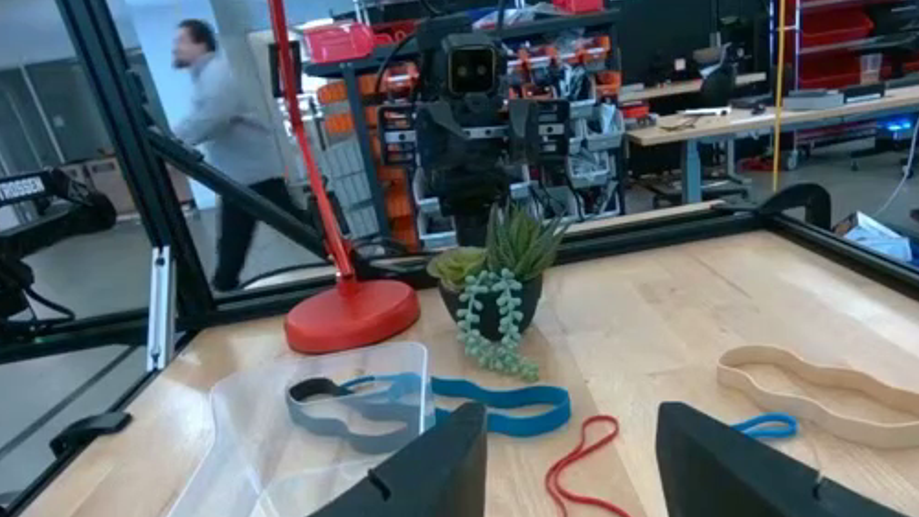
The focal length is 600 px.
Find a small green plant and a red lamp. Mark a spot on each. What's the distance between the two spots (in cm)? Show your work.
Small green plant: pixel (458, 264), depth ≈ 55.3 cm
Red lamp: pixel (351, 317), depth ≈ 60.2 cm
Offset in the image plane ≈ 12.2 cm
Depth offset = 60.2 - 55.3 = 4.9 cm
Total distance = sqrt(offset in the image plane^2 + depth offset^2) = sqrt(12.2^2 + 4.9^2) = 13.1 cm
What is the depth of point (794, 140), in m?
4.308
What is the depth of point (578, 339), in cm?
54.4
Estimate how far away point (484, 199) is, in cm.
56.3
